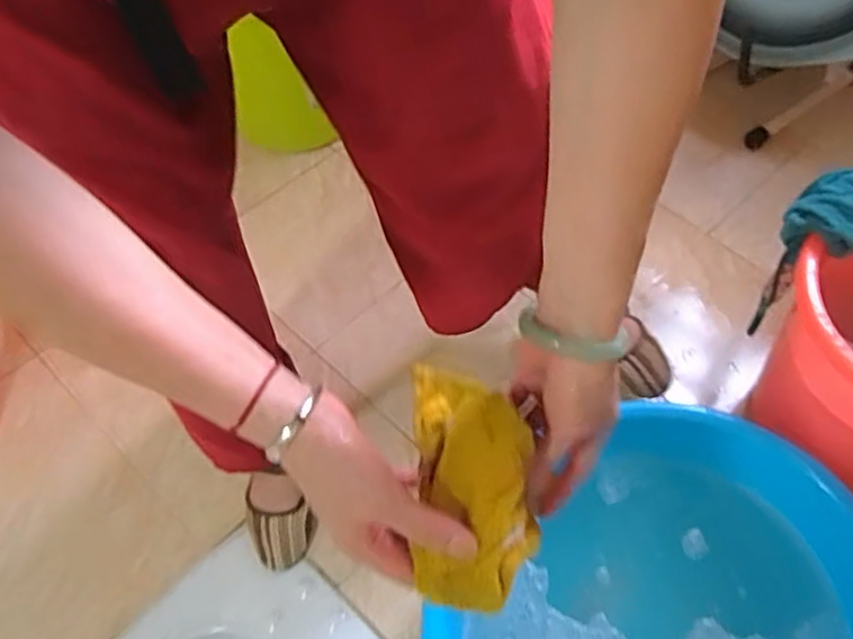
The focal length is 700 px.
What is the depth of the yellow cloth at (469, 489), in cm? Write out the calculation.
Edge pixels: (474, 378), (471, 611)
Actual size ~ 14.1 cm
Apparent size = sqrt((474 - 471)**2 + (611 - 378)**2) = 233 px
Distance = focal length * actual size / apparent size = 700 * 14.1 / 233 = 42.4 cm
